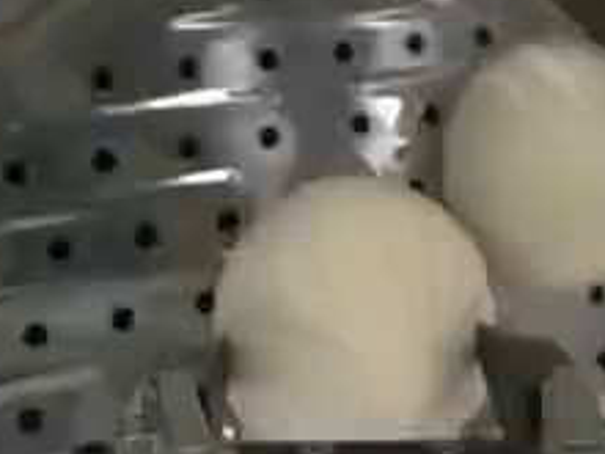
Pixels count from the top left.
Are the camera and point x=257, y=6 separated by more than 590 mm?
No
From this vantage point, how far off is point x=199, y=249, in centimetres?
About 26.7 cm
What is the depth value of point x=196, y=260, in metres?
About 0.267 m
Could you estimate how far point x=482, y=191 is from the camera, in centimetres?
About 25.8 cm
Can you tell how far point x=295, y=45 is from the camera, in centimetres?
About 27.2 cm
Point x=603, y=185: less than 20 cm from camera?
No
